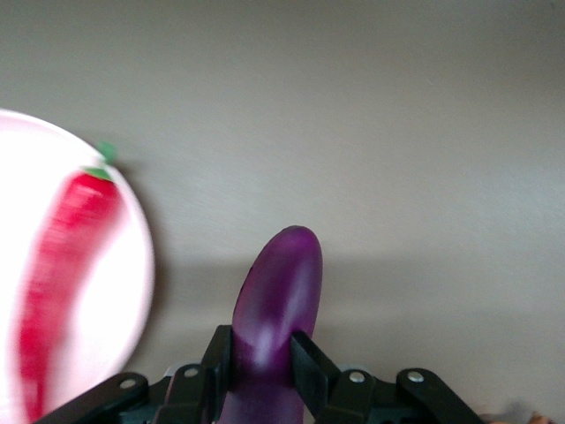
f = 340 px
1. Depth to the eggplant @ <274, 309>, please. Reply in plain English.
I'd say 141 mm.
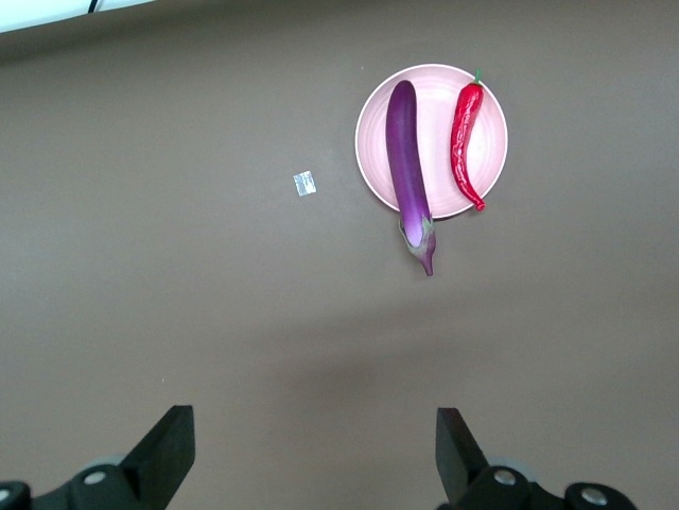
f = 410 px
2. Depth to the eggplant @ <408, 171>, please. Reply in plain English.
I'd say 499 mm.
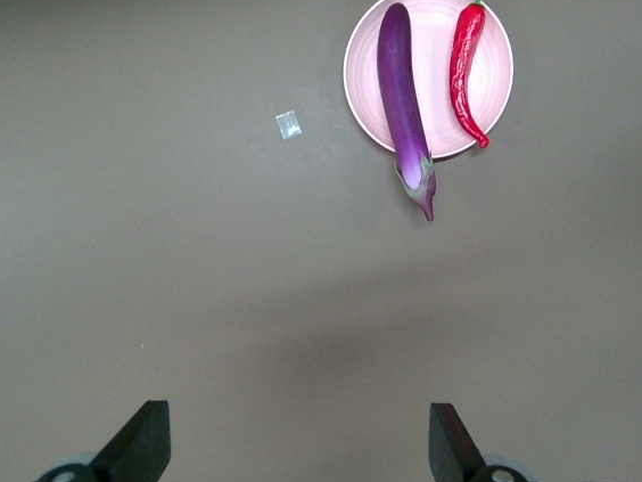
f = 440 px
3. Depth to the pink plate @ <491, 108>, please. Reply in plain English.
I'd say 520 mm.
